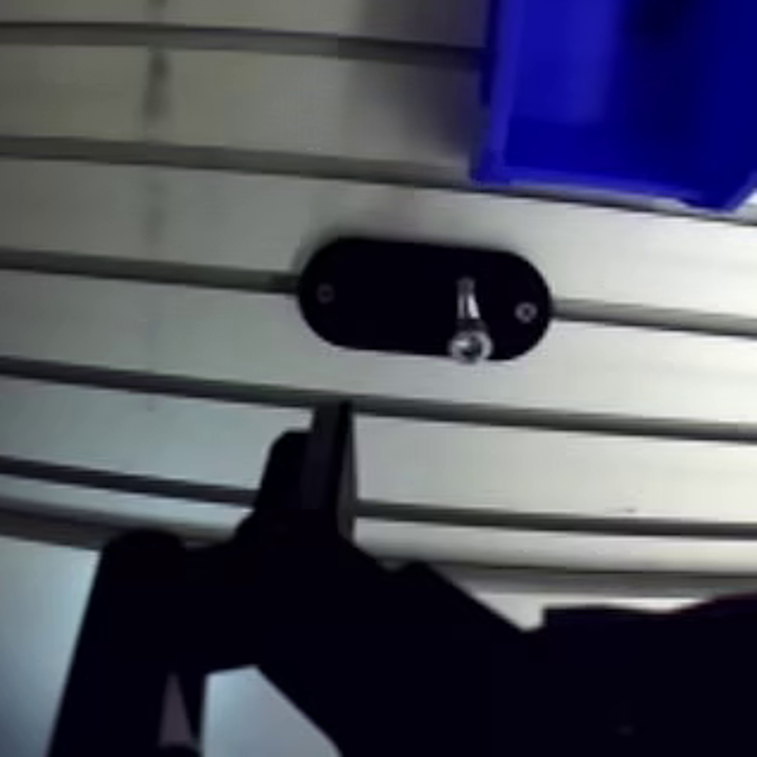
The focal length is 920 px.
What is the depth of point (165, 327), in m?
0.39
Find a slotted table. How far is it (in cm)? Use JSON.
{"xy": [129, 98], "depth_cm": 36.1}
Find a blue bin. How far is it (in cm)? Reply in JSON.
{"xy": [617, 134], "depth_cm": 36.3}
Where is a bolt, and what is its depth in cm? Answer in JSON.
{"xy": [465, 320], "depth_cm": 34.2}
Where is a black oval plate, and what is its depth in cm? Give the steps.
Location: (365, 298)
Edge pixels: (295, 288), (553, 312)
Span in pixels = √((553 − 295)² + (312 − 288)²) = 259 px
Real span ≈ 10.7 cm
Depth = focal length × real span ÷ span in pixels = 920 × 10.7 ÷ 259 = 38.0 cm
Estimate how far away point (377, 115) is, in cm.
36.6
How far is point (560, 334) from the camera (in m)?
0.39
